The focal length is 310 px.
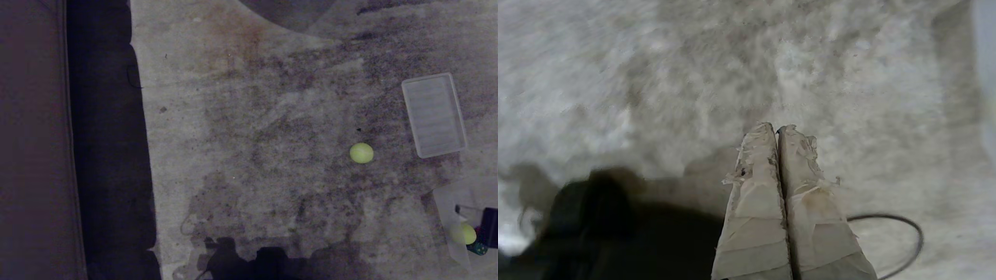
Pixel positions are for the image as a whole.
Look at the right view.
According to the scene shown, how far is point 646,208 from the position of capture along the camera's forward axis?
0.586 m

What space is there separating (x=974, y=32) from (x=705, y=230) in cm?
49.9

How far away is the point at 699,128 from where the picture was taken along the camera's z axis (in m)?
0.482

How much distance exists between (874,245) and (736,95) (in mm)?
426

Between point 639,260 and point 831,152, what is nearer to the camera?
point 639,260

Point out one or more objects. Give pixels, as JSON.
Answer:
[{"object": "clear box", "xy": [991, 124]}, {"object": "thin cable", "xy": [921, 239]}]

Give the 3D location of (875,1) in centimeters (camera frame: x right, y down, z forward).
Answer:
(15.4, -16.5, 37.1)

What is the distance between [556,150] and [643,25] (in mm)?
279

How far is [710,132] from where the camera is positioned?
484 mm

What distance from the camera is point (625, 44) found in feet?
1.360

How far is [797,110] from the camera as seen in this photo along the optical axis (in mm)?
455

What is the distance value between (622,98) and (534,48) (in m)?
0.129

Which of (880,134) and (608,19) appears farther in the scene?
(880,134)

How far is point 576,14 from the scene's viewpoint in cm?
39.6

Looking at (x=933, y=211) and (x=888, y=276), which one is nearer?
(x=933, y=211)

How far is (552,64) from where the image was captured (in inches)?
17.09

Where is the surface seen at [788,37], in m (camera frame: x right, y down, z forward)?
(0.053, -0.132, 0.398)

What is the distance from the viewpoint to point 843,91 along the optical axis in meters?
0.435
